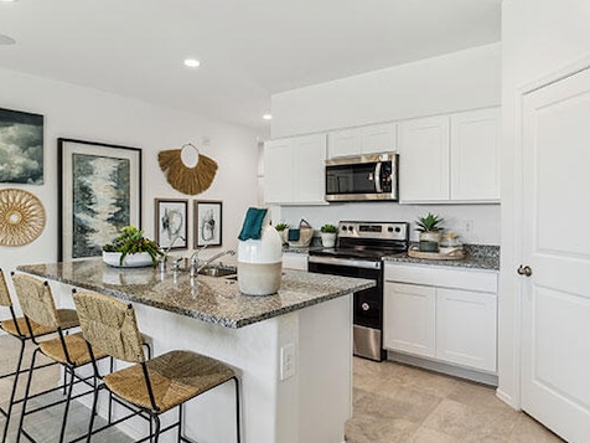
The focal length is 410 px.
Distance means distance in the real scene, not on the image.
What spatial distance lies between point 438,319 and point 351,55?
2.43 metres

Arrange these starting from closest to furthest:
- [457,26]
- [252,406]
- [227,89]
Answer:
1. [252,406]
2. [457,26]
3. [227,89]

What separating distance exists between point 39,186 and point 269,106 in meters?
2.91

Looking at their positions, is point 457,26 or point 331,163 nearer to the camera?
point 457,26

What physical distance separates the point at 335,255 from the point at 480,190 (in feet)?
4.40

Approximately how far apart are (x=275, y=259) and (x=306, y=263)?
2214 millimetres

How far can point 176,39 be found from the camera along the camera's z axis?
3.39 metres

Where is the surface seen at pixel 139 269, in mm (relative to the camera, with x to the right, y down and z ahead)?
(-1022, 317, 2654)

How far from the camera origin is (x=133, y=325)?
1.44 meters

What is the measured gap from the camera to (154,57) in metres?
3.79

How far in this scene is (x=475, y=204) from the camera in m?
3.61

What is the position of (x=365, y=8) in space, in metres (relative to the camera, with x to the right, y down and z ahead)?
(0.49, -1.50, 2.87)

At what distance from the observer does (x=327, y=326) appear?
2085 mm

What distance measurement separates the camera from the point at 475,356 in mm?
3058

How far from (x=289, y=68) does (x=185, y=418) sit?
10.8ft

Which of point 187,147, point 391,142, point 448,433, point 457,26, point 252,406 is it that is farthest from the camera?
point 187,147

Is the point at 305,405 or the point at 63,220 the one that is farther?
the point at 63,220

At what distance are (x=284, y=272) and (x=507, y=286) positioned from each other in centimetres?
152

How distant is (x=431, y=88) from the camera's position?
3.81 metres

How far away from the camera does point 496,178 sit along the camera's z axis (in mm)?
3251

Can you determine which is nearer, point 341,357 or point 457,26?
point 341,357

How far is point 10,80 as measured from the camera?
13.5 feet

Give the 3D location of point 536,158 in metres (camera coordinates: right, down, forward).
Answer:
(1.47, -0.39, 2.50)
